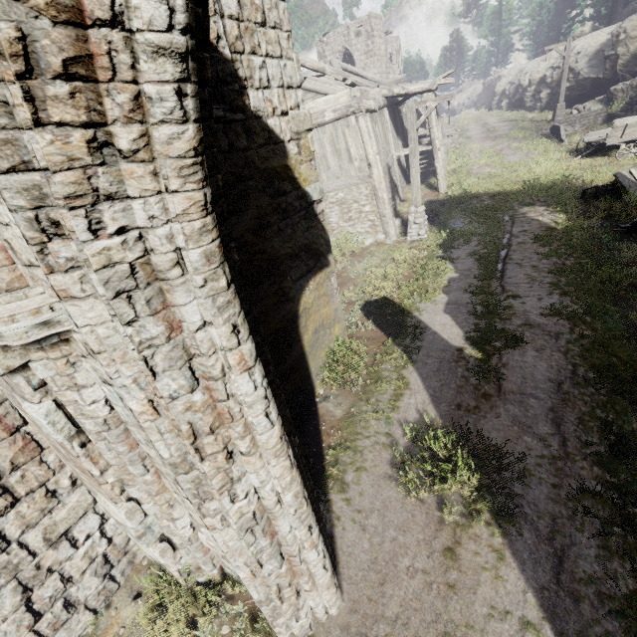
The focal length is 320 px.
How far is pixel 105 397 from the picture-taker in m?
3.23

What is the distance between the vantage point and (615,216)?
10.6 m

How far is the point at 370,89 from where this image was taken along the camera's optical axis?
1445 cm

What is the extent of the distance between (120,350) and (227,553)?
2.44 metres

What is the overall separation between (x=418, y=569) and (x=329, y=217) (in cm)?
1260

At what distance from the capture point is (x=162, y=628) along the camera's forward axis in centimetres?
459

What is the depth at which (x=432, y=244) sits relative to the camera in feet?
39.2

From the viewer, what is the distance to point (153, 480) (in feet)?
12.4

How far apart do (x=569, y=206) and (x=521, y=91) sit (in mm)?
32822

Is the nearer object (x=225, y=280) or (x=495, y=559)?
(x=225, y=280)

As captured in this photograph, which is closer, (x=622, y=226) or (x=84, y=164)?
(x=84, y=164)

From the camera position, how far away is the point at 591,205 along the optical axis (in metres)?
11.2

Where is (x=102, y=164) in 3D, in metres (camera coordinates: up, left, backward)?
(0.72, 1.01, -1.49)

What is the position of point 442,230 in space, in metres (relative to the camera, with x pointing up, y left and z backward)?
(3.59, -5.05, -12.99)

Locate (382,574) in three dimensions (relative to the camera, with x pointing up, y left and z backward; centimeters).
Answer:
(-354, -89, -440)

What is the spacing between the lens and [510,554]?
4246 millimetres

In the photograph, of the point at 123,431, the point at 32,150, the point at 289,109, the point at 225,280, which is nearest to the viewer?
the point at 32,150

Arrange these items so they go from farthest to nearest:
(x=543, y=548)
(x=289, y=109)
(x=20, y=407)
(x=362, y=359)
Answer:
(x=362, y=359)
(x=289, y=109)
(x=543, y=548)
(x=20, y=407)

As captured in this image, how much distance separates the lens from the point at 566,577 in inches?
155

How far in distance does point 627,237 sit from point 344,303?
864 cm

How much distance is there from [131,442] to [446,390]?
5.58 meters

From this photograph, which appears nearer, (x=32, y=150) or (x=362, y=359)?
(x=32, y=150)

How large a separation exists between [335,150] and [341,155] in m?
0.30
